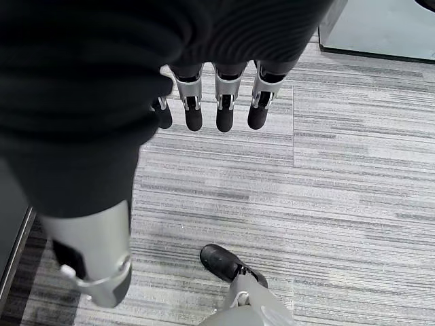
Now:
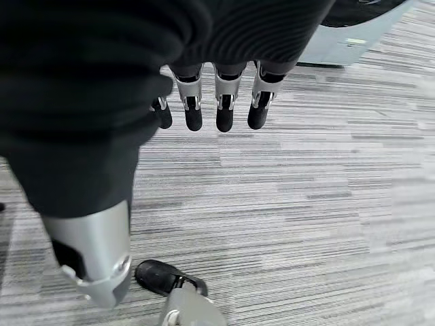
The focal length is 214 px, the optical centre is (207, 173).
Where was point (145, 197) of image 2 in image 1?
[214, 186]
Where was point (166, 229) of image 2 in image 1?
[231, 219]
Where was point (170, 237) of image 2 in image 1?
[234, 227]
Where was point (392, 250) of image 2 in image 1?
out of view
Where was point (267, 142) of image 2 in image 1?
[352, 146]
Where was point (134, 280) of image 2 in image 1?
[198, 259]
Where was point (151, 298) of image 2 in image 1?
[212, 280]
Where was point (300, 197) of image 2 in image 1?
[386, 213]
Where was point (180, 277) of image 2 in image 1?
[242, 267]
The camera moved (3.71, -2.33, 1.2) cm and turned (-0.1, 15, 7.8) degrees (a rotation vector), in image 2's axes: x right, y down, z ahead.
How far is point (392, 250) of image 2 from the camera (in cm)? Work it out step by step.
Same point in image 1: out of view, so can't triangulate
Estimated depth ≈ 67.0 cm
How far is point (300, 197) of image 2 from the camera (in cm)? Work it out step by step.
Same point in image 1: (386, 213)
Lens distortion: small
With the camera's turn undone = (386, 213) rotated by (0.1, -15, -7.8) degrees = (309, 189)
Disparity in x = 309 − 300 = 9 px, too small to triangulate
Estimated depth ≈ 68.2 cm
